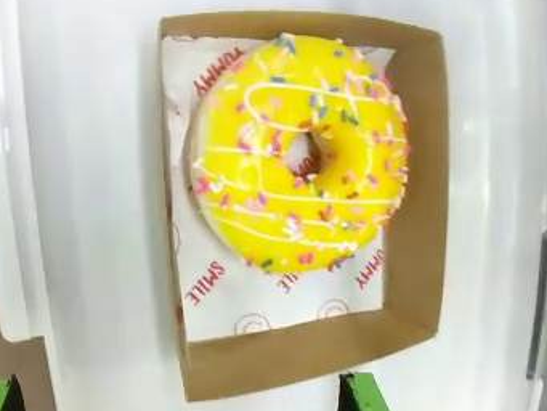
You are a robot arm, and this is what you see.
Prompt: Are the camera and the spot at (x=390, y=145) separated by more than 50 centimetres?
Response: No

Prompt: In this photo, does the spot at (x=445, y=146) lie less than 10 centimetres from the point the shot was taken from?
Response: No

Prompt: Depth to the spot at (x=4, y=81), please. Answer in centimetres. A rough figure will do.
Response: 18

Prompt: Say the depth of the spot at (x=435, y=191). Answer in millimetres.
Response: 259

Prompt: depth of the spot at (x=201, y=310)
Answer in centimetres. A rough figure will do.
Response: 24

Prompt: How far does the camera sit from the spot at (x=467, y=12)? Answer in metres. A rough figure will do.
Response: 0.29

